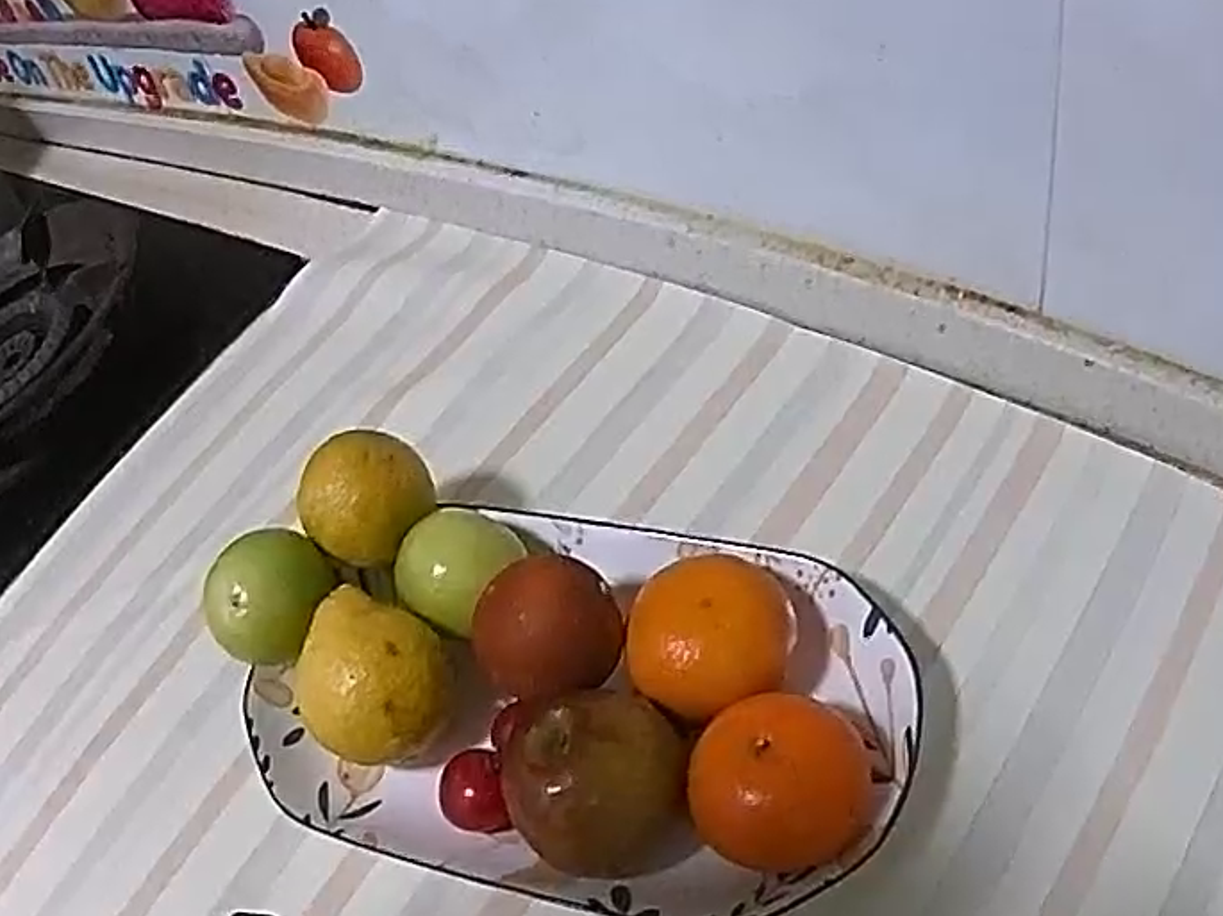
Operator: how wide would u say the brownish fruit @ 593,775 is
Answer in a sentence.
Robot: To fit around the brownish fruit @ 593,775, the fingers should spread 6.0 cm.
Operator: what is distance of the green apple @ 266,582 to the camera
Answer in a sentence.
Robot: Along the camera's viewing axis, the green apple @ 266,582 is 39.1 cm out.
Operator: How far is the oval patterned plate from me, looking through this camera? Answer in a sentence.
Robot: The oval patterned plate has a depth from the camera of 41.4 cm.
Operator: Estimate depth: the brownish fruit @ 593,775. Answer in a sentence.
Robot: From the viewpoint of this photo, the brownish fruit @ 593,775 is 35.0 cm away.
